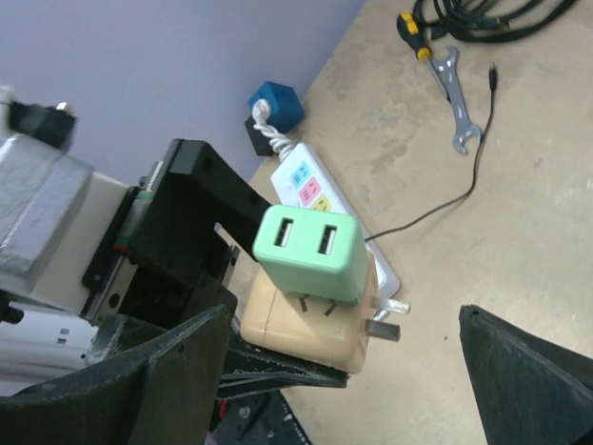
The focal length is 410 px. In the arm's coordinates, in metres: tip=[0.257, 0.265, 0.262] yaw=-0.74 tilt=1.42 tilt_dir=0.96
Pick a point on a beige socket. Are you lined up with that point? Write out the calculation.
Beige socket: pixel (313, 329)
Spot straight below the gripper: (560, 400)
Gap right in the image ≈ -0.041 m
Gap up in the image ≈ 0.008 m
Image right, in the arm's axes = (cos(yaw), sin(yaw)) = (cos(-0.74), sin(-0.74)) = (0.738, -0.674)
Image up, in the arm's axes = (-sin(yaw), cos(yaw)) = (0.674, 0.738)
Move = gap right * image right + gap up * image up = -0.041 * (0.738, -0.674) + 0.008 * (0.674, 0.738) = (-0.025, 0.034) m
Target = tip + move = (0.257, 0.265) + (-0.025, 0.034) = (0.232, 0.299) m
Distance to move = sqrt((-0.025)^2 + 0.034^2) = 0.042 m
Lined up (within 0.02 m)? 0.042 >= 0.02, so no
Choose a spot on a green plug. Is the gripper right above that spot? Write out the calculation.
Green plug: pixel (310, 252)
Spot straight below the gripper: (560, 400)
Gap right in the image ≈ -0.008 m
Gap up in the image ≈ 0.022 m
Image right, in the arm's axes = (cos(yaw), sin(yaw)) = (cos(-0.74), sin(-0.74)) = (0.738, -0.674)
Image up, in the arm's axes = (-sin(yaw), cos(yaw)) = (0.674, 0.738)
Move = gap right * image right + gap up * image up = -0.008 * (0.738, -0.674) + 0.022 * (0.674, 0.738) = (0.009, 0.022) m
Target = tip + move = (0.257, 0.265) + (0.009, 0.022) = (0.266, 0.287) m
Distance to move = sqrt(0.009^2 + 0.022^2) = 0.024 m
Lined up (within 0.02 m)? 0.024 >= 0.02, so no
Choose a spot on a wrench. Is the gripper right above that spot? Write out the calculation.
Wrench: pixel (467, 129)
Spot straight below the gripper: (560, 400)
Gap right in the image ≈ -0.020 m
Gap up in the image ≈ 0.285 m
Image right, in the arm's axes = (cos(yaw), sin(yaw)) = (cos(-0.74), sin(-0.74)) = (0.738, -0.674)
Image up, in the arm's axes = (-sin(yaw), cos(yaw)) = (0.674, 0.738)
Move = gap right * image right + gap up * image up = -0.020 * (0.738, -0.674) + 0.285 * (0.674, 0.738) = (0.177, 0.224) m
Target = tip + move = (0.257, 0.265) + (0.177, 0.224) = (0.434, 0.489) m
Distance to move = sqrt(0.177^2 + 0.224^2) = 0.285 m
Lined up (within 0.02 m)? 0.285 >= 0.02, so no
